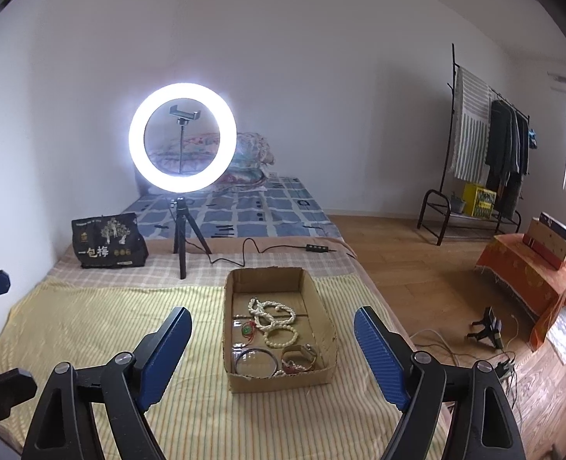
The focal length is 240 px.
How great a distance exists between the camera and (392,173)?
190.2 centimetres

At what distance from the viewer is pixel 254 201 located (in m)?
1.187

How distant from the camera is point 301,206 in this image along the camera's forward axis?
119.0cm

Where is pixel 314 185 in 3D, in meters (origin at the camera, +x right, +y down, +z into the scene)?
(0.251, -0.360, 1.887)

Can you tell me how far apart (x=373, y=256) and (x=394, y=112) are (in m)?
1.240

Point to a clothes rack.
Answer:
(483,148)

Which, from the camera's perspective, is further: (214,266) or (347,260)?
(347,260)

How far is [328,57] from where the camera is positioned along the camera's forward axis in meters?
1.463

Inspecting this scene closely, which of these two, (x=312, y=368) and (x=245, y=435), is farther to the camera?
(x=312, y=368)

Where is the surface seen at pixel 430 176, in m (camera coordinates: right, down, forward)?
(1.407, -0.527, 1.932)

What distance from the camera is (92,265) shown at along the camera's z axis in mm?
529

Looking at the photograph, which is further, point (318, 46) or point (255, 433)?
point (318, 46)

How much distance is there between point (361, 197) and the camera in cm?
197.1

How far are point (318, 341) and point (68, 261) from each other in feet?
2.558

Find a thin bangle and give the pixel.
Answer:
(254, 361)

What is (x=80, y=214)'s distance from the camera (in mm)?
670

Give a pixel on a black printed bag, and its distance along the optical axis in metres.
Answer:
(108, 242), 0.538 metres

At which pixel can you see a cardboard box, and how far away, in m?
(281, 378), 0.280 m

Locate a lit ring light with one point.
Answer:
(182, 138)

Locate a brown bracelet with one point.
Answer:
(299, 355)

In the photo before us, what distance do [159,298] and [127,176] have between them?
92.8 centimetres

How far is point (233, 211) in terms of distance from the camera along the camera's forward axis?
1058 mm

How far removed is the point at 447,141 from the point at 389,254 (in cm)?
141.2
